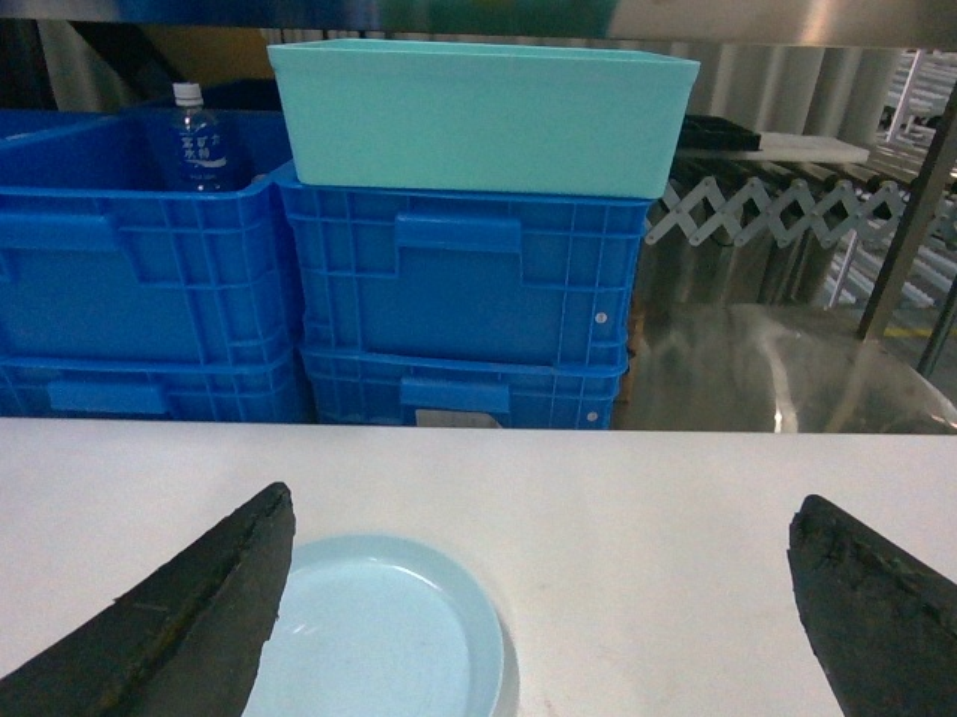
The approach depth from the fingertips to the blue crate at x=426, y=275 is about 41.7 centimetres.
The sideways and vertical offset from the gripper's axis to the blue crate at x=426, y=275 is 7.1 centimetres left and 11.9 centimetres down.
